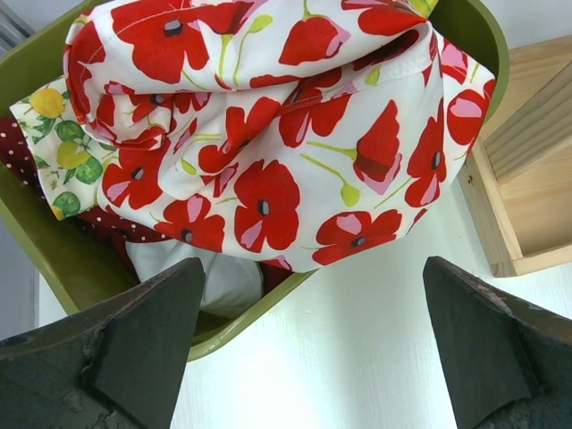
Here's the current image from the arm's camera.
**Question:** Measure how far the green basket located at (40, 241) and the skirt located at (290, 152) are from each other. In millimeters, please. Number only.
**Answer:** 196

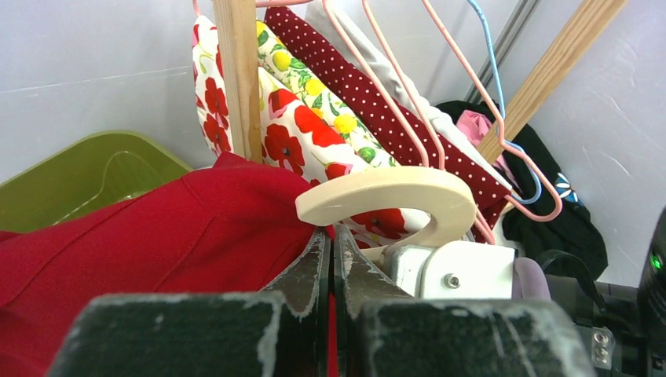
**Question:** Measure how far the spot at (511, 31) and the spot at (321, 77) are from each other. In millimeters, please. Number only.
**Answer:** 622

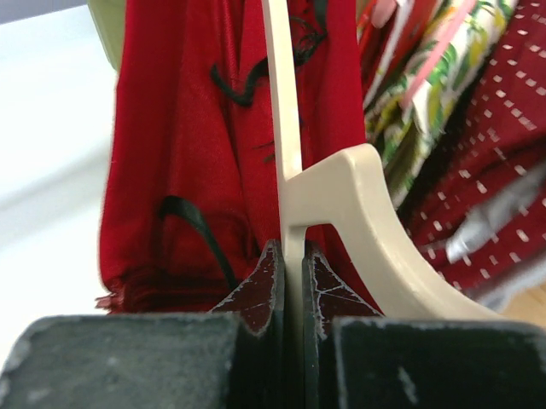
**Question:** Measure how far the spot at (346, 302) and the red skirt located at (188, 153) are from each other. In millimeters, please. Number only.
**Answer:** 128

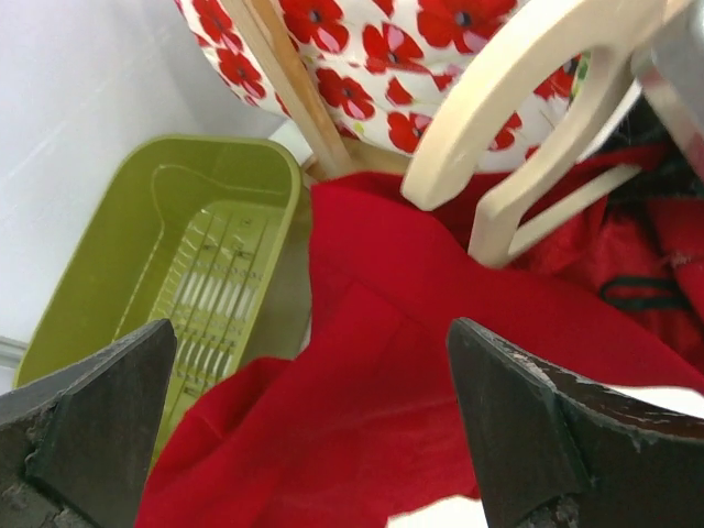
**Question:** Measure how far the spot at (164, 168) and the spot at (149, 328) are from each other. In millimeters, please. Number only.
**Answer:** 552

